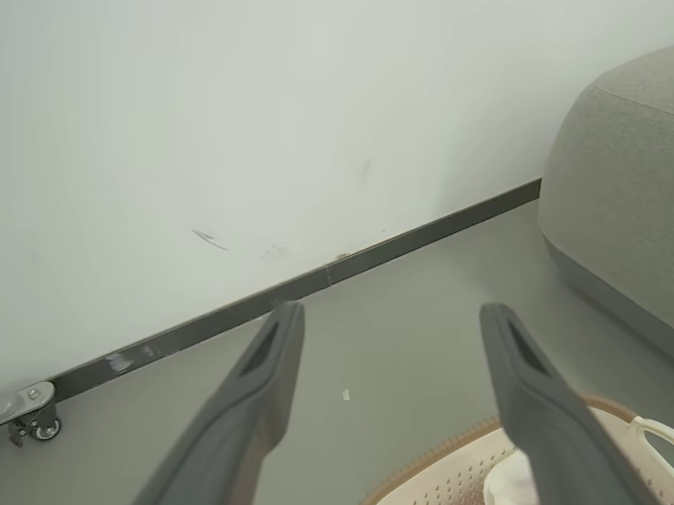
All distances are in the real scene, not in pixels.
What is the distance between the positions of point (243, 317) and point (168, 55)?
0.407m

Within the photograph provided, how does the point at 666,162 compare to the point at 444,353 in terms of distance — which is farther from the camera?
the point at 444,353

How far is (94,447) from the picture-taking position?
636mm

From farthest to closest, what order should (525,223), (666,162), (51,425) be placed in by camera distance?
(525,223), (51,425), (666,162)

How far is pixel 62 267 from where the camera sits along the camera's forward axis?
2.052 ft

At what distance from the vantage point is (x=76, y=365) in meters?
0.706

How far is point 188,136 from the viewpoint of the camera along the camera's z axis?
59.6 centimetres

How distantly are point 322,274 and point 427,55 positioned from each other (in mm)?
393

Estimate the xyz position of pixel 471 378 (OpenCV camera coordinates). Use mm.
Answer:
(184, 175, 592)

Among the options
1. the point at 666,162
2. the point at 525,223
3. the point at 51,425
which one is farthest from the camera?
the point at 525,223

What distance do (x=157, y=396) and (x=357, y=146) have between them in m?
0.472

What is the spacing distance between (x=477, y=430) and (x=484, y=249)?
476 millimetres

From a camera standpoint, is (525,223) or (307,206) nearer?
(307,206)

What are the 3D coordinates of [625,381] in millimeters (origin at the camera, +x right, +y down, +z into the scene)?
(377, 171, 535)

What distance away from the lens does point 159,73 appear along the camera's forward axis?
1.794ft

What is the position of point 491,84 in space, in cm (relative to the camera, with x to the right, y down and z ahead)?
(25.5, -28.0, 71.2)

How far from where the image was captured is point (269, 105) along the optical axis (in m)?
0.610

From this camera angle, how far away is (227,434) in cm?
7.3

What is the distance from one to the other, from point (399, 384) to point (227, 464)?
571 millimetres

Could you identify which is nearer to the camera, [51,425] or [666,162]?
[666,162]

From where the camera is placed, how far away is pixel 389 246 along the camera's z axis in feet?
2.662

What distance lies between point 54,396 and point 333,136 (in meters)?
0.549

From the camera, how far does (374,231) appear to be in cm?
78.5
